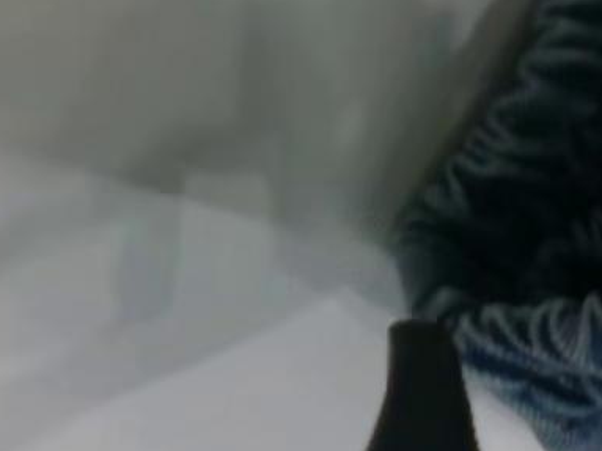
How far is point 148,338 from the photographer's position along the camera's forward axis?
0.14 m

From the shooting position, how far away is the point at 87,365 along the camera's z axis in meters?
0.13

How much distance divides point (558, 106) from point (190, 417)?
7.6 cm

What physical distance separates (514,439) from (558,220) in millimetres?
63

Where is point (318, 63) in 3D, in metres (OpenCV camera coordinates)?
(0.002, -0.022, 0.131)

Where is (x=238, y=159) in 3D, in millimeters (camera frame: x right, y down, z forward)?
(-9, -9, 130)

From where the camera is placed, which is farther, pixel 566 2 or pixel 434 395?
pixel 566 2

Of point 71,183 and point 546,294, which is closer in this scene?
point 71,183

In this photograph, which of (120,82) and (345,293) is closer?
(120,82)

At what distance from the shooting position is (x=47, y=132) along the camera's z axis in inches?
4.37

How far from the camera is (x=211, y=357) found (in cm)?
14.4

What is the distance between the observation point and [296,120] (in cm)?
13.3

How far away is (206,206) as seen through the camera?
0.13 meters

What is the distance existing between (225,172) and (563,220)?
0.206 ft

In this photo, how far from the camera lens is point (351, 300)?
0.16m

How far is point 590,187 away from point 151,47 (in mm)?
82

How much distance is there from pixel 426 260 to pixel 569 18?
4.5cm

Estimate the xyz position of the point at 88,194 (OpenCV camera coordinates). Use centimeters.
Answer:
(-2.6, -0.4, 11.8)

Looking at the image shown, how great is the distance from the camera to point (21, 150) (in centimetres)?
11.0

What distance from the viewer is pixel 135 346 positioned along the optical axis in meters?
0.13
